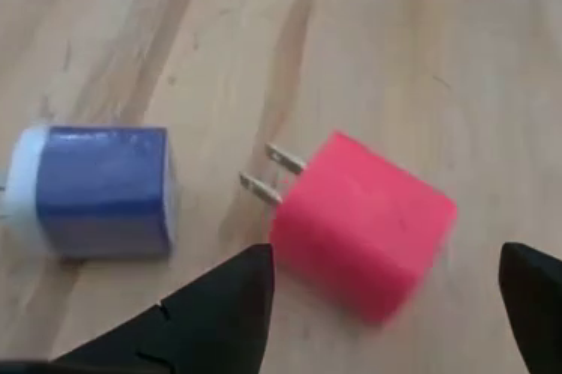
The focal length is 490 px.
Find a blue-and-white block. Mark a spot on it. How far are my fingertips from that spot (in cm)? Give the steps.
Where the fingertips would meet: at (383, 264), depth ≈ 10.9 cm
Blue-and-white block: at (93, 193), depth ≈ 11.6 cm
Forward = object depth − fingertip depth = 11.6 − 10.9 = 0.7 cm
Right of the fingertips ≈ -6.8 cm
Down from the fingertips ≈ -1.6 cm
Distance = √(forward² + right² + down²) = √(0.7² + (-6.8)² + (-1.6)²) = 7.0 cm
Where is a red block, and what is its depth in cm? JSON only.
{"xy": [364, 245], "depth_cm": 11.7}
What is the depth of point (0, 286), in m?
0.126
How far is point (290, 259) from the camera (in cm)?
13.1
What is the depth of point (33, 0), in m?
0.185
